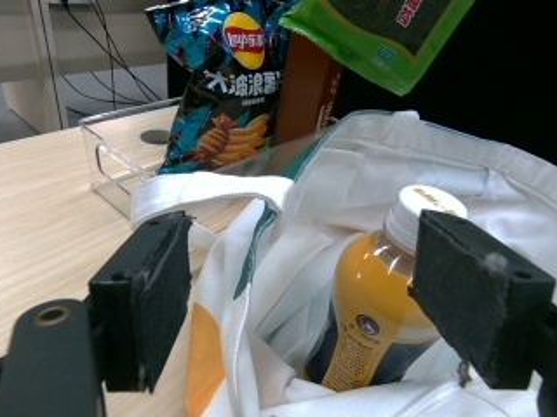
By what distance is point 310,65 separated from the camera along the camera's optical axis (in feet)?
1.300

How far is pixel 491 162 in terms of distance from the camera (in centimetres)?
34.6

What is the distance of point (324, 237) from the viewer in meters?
0.378

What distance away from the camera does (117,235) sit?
356mm

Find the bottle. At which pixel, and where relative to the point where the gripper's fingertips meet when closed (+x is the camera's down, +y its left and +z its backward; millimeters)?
(378,294), offset (31, -37, -56)

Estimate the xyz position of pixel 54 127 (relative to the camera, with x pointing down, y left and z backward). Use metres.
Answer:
(-0.353, 0.976, -1.626)

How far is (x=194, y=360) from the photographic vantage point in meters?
0.212

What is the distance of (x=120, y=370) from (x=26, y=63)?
68.06 inches

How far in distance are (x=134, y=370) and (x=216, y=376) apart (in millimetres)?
144

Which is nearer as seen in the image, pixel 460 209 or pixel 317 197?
pixel 460 209

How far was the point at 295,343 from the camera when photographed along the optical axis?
285 mm

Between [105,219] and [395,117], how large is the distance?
286 mm

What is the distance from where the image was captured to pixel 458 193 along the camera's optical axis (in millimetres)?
348

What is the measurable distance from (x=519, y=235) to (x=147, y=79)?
1.944m

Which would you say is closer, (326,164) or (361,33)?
(361,33)

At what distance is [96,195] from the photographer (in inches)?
15.86

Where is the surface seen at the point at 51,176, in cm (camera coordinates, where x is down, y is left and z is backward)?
(-3.6, 25.4, -41.6)

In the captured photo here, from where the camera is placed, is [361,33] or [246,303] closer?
[246,303]
